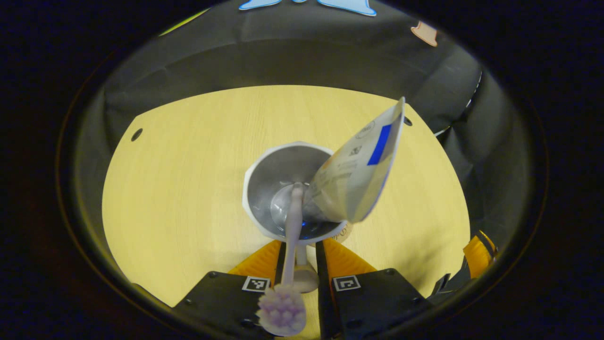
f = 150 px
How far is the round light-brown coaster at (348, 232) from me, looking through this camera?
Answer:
8.9 in
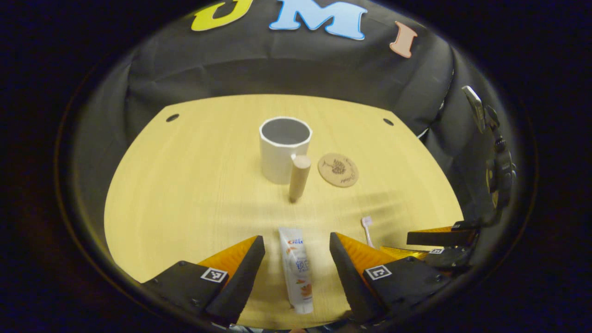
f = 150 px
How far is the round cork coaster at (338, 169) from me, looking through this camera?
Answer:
11.5 in
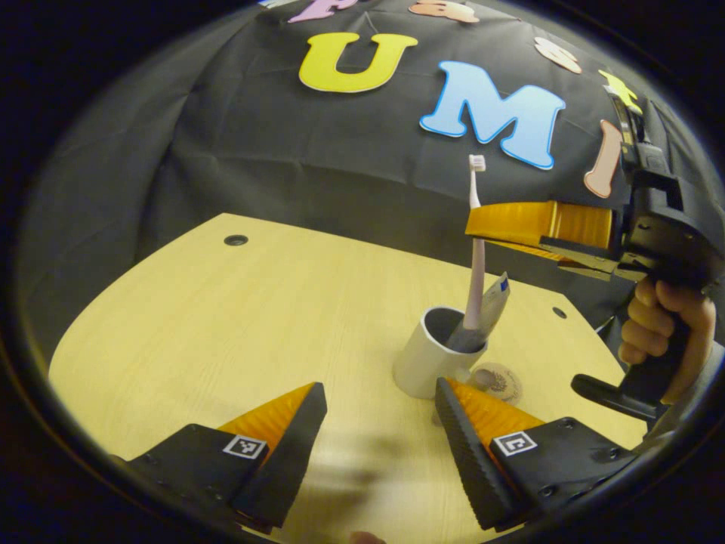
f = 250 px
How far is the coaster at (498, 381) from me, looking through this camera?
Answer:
11.9 in
